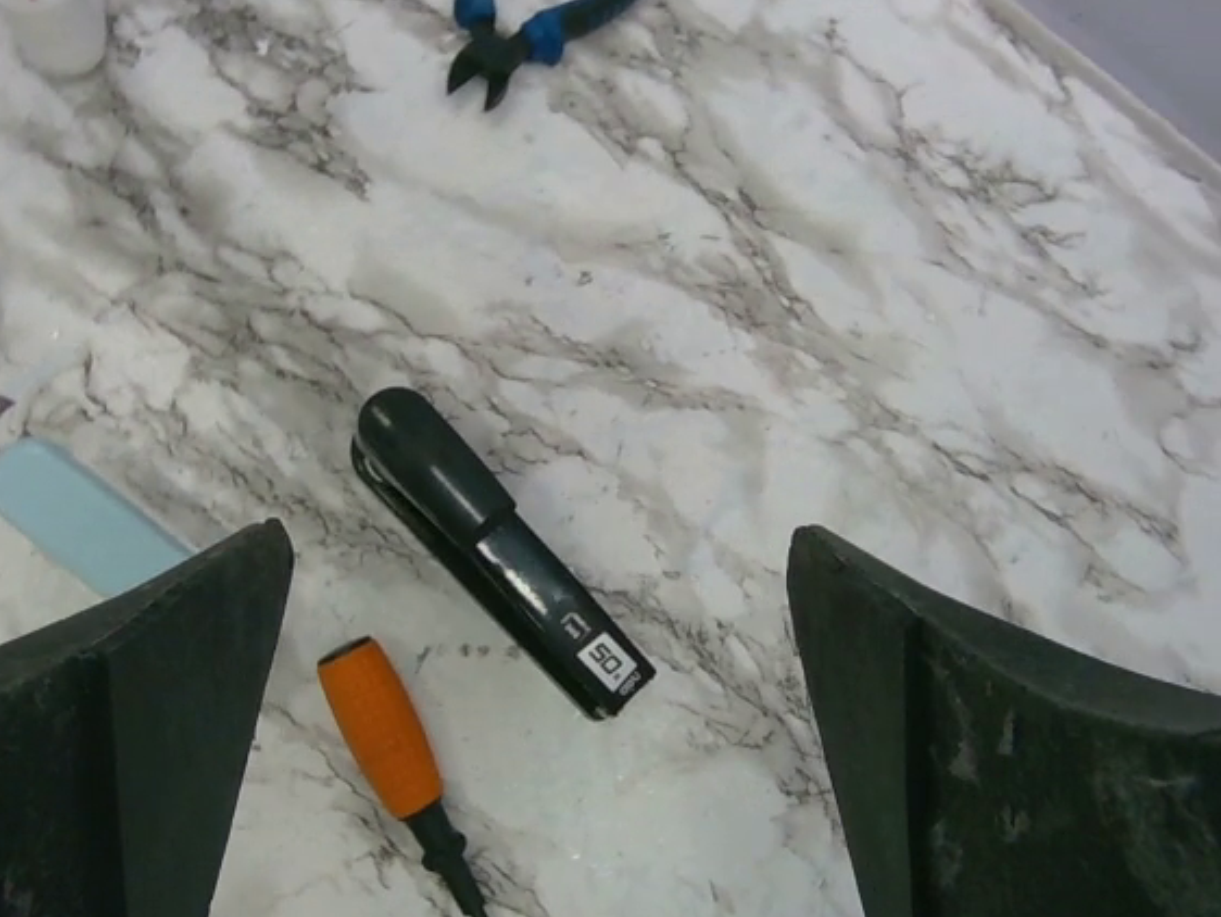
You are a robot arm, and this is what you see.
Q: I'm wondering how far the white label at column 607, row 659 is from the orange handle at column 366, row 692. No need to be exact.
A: Approximately 9cm.
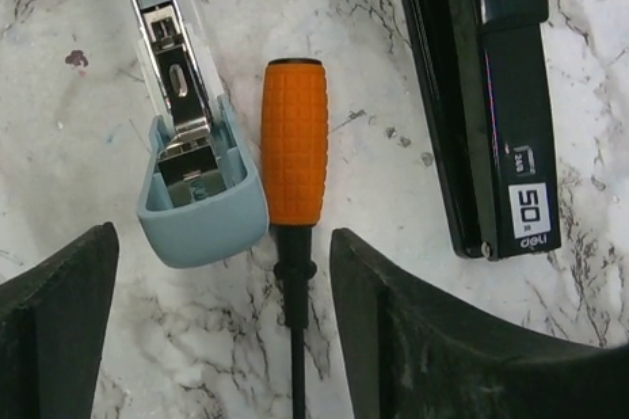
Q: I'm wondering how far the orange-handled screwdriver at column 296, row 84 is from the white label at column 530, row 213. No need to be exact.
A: Approximately 10cm.
